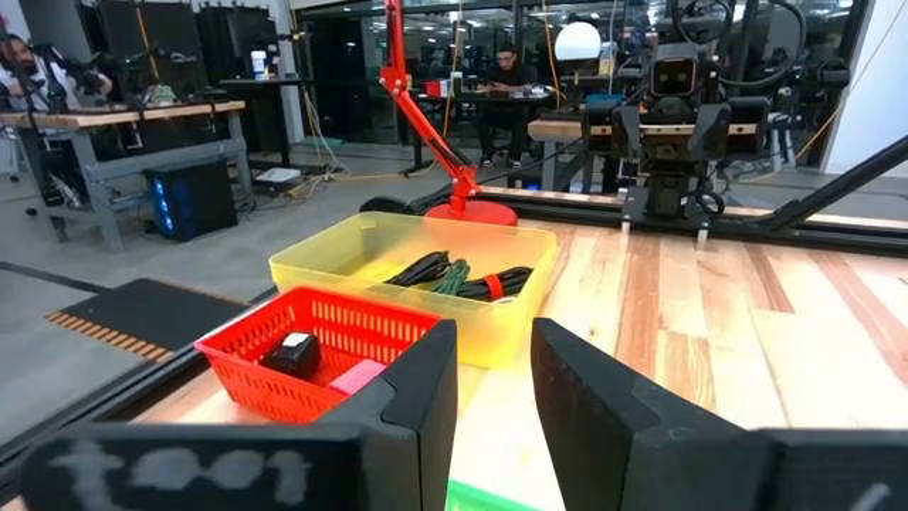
[INFO] the red basket near [363, 328] left or right of hand: Left.
[INFO] remaining TCP advance to the red basket near [363, 328]: 25 cm.
